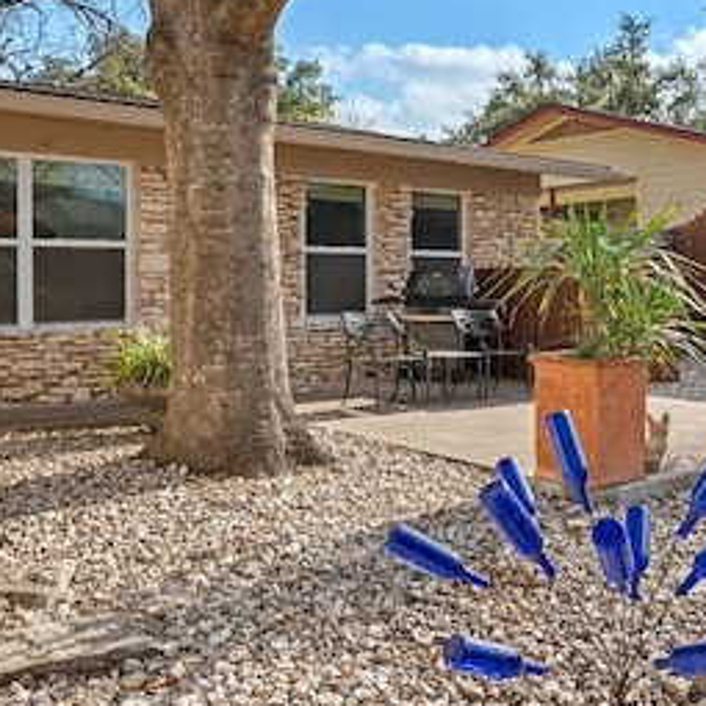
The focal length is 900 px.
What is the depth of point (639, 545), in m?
2.163
